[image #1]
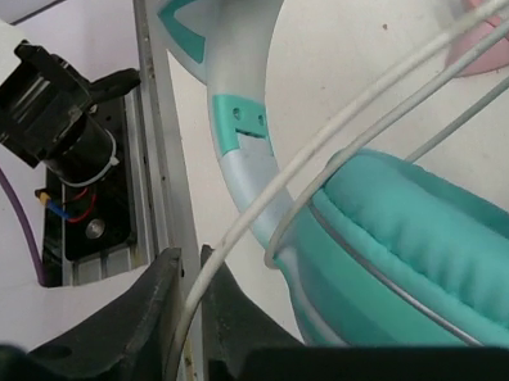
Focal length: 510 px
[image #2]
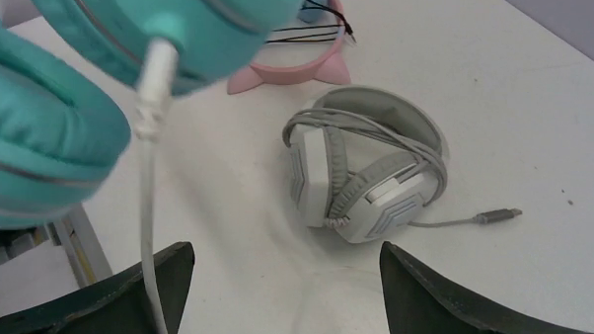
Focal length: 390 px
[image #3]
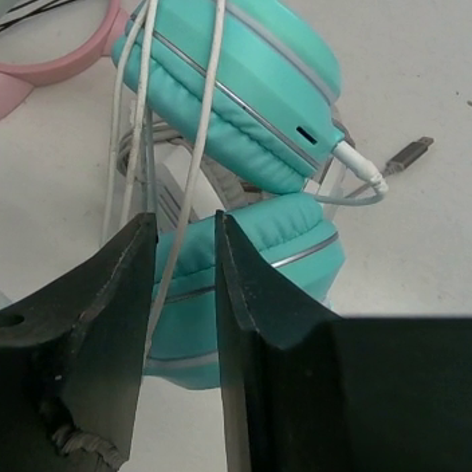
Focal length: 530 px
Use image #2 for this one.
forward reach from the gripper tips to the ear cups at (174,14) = 1.7 centimeters
